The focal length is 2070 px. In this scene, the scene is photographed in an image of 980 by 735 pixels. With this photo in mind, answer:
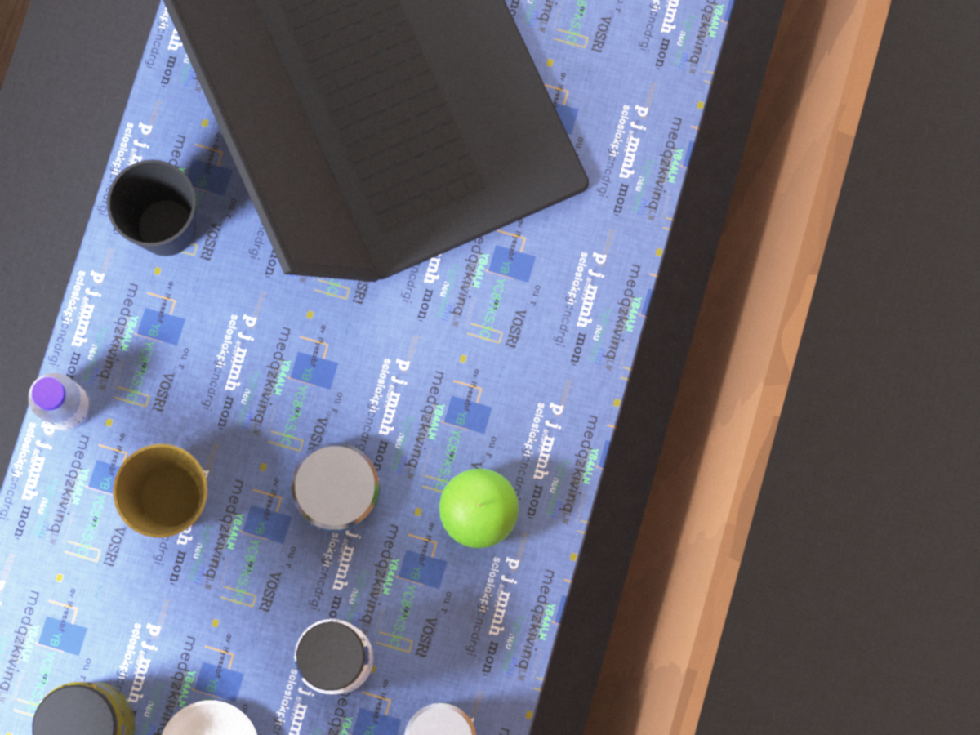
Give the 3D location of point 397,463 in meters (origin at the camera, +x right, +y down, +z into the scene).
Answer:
(-0.091, 0.095, 2.039)

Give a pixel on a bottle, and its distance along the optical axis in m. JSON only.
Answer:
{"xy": [60, 402], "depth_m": 1.944}

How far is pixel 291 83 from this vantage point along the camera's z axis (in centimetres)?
208.1

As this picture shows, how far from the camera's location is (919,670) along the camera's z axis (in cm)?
278.2

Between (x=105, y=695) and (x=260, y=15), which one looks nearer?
(x=105, y=695)

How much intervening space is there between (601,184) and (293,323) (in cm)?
33.9

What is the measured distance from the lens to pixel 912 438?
9.287 ft

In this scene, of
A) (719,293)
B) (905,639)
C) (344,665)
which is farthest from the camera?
(905,639)

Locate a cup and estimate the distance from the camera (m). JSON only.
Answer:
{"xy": [159, 491], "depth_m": 2.027}

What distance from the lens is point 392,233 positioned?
81.19 inches

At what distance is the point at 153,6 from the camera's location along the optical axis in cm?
290.9

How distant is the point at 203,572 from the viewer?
201.9cm

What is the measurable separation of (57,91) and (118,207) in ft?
3.134

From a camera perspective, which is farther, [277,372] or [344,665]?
[277,372]

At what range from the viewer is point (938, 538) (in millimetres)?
2810

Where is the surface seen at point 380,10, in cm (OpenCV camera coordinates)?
(-11.1, -36.2, 209.7)

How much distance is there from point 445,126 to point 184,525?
47.6 centimetres

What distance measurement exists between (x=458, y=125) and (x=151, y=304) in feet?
1.165

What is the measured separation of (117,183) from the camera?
6.476ft
